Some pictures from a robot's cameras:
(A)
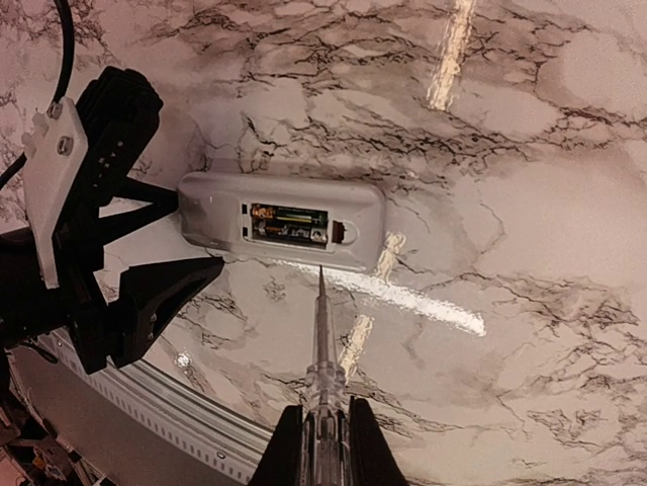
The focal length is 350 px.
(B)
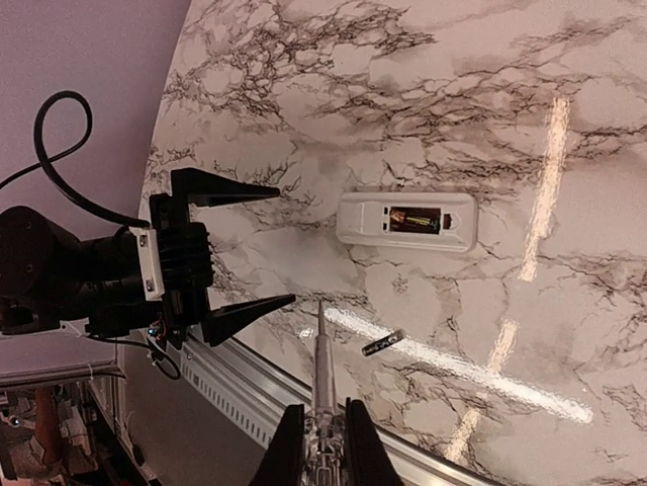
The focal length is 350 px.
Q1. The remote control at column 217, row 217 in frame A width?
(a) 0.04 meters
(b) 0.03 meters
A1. a

